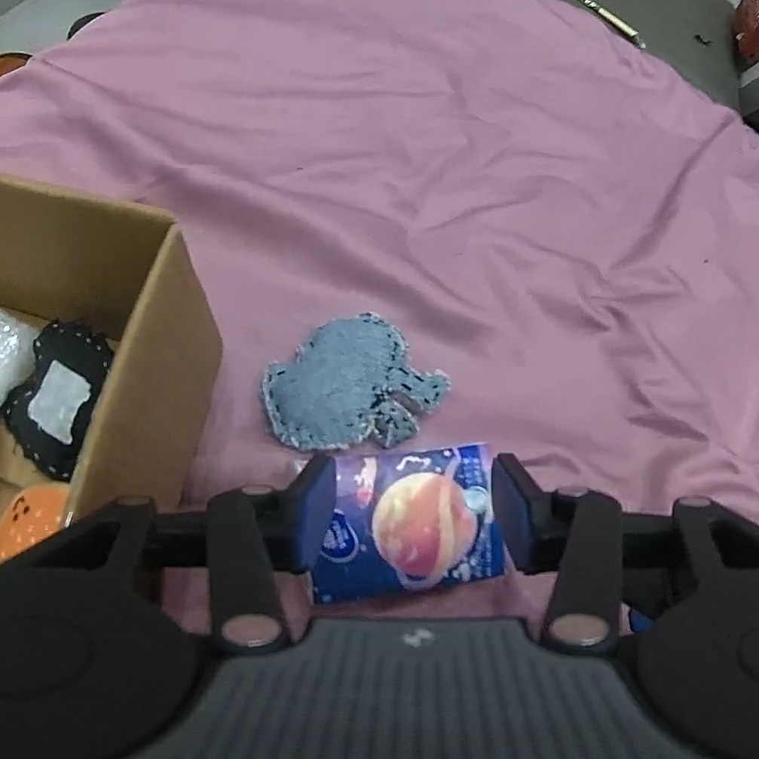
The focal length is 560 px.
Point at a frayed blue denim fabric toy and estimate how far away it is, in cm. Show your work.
Pixel: (348, 387)
Endpoints: (295, 448), (403, 336)
Size in the image = sqrt((403 - 295)^2 + (448 - 336)^2) = 156 px
Real size: about 6.0 cm
Depth = focal length * real size / size in the image = 560 * 6.0 / 156 = 21.5 cm
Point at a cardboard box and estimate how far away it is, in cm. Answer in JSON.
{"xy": [43, 250], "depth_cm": 15.4}
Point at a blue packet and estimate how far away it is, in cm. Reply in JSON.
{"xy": [411, 522], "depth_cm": 18.6}
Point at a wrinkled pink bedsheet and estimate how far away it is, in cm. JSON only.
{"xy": [361, 120], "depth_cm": 29.5}
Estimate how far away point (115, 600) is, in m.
0.060
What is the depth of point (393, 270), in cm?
25.3
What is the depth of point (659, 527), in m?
0.090
